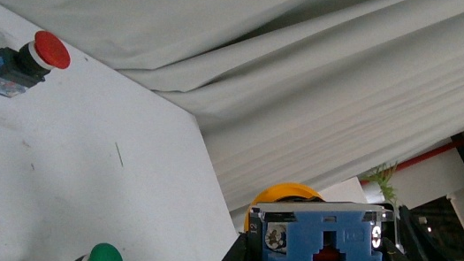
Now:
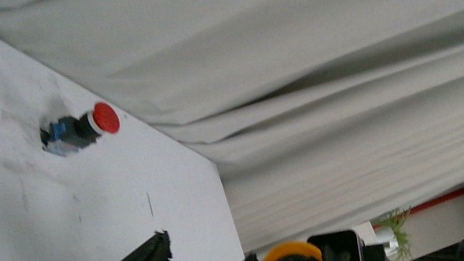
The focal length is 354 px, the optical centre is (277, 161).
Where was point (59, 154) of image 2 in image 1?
[2, 94]
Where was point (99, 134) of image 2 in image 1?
[47, 71]
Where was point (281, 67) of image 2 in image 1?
[257, 0]
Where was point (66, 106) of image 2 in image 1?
[7, 40]
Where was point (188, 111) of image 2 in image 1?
[157, 53]
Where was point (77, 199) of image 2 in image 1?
[28, 145]
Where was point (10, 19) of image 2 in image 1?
out of view
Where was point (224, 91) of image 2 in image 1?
[196, 29]
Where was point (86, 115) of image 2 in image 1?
[26, 46]
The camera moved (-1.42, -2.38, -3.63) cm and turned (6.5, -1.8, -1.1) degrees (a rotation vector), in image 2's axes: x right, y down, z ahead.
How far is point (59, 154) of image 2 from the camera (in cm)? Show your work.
Same point in image 1: (2, 94)
Lens distortion: small
Corrected for the turn = (2, 94) rotated by (-6.5, 1.8, 1.1) degrees = (24, 131)
Parallax in x = 24 - 59 = -35 px
Pixels from centre = 24 - 277 = -253 px
Depth = (focal length * move right - pixels from centre * move ahead) / parallax = (354 * (-1.42) - (-253) * (-3.63)) / (-35) = (-502.68 - 918.39) / (-35) = -1421.07 / (-35) = 40.6 cm
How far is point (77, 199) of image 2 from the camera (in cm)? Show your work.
Same point in image 1: (28, 145)
Lens distortion: small
Corrected for the turn = (28, 145) rotated by (-6.5, 1.8, 1.1) degrees = (44, 181)
Parallax in x = 44 - 77 = -33 px
Pixels from centre = 44 - 277 = -233 px
Depth = (focal length * move right - pixels from centre * move ahead) / parallax = (354 * (-1.42) - (-233) * (-3.63)) / (-33) = (-502.68 - 845.79) / (-33) = -1348.47 / (-33) = 40.9 cm
